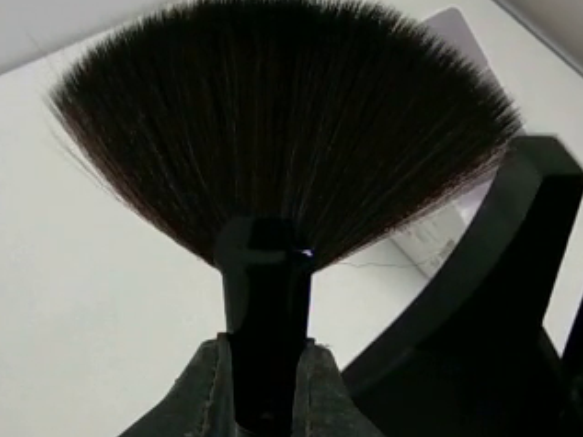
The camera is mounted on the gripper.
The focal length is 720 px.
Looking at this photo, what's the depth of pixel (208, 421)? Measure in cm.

9.8 centimeters.

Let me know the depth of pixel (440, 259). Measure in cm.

53.0 centimeters.

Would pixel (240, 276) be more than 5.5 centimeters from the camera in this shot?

Yes.

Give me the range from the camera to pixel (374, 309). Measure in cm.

53.4 centimeters.

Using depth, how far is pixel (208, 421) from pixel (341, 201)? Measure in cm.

4.7 centimeters.

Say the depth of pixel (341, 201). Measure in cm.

12.6 centimeters.

